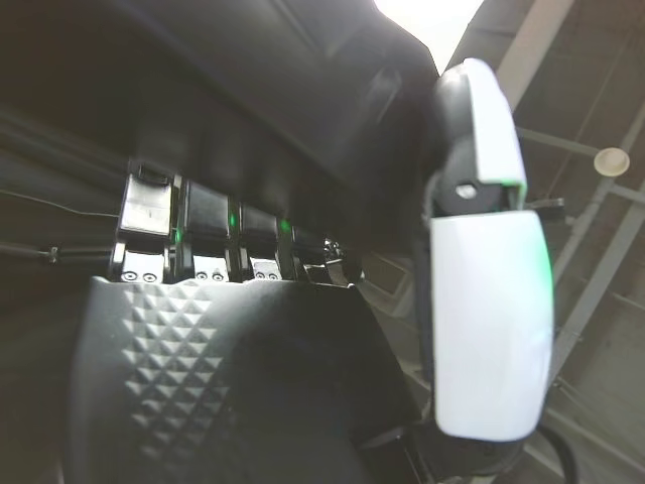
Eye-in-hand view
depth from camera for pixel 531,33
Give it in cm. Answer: 196.3 centimetres
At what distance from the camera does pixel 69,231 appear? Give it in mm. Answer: 510 millimetres
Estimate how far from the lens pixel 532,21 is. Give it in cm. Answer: 195.9 centimetres
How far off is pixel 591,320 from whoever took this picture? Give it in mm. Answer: 2019 millimetres
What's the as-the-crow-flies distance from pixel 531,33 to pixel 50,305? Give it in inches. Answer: 103.5 inches
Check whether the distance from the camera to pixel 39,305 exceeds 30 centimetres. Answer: Yes
